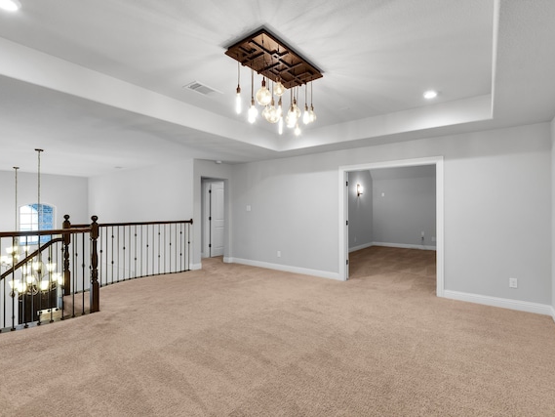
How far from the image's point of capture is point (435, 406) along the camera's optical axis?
1805 mm

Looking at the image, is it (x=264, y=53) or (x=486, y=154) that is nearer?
(x=264, y=53)

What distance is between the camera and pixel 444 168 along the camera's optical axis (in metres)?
4.15

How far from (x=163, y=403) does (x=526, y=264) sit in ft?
14.1

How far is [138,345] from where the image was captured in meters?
2.67

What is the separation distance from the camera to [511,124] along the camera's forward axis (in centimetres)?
357

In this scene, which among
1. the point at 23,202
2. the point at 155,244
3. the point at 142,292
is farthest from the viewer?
the point at 23,202

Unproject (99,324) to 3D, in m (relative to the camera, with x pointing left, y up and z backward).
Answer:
(1.95, -1.27, -3.14)

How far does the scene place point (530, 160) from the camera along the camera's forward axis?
3535 mm

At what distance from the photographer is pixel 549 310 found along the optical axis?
11.1 feet

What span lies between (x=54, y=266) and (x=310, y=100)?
701 centimetres

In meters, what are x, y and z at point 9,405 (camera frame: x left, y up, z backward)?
(1.72, -1.26, -1.85)

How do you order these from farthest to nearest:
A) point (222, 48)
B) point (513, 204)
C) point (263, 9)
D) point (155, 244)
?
1. point (155, 244)
2. point (513, 204)
3. point (222, 48)
4. point (263, 9)

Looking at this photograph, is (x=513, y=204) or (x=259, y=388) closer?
(x=259, y=388)

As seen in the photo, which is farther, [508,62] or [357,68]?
[357,68]

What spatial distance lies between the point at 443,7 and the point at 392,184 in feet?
26.6

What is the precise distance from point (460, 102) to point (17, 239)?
389 inches

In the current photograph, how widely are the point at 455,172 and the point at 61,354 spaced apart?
5050 mm

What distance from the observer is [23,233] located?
3048 millimetres

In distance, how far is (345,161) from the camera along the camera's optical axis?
5.14m

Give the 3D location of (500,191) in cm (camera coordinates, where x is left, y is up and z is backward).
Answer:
(-298, 22, -372)

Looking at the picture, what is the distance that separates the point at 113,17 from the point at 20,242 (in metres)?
9.14

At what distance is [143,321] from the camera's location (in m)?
3.22
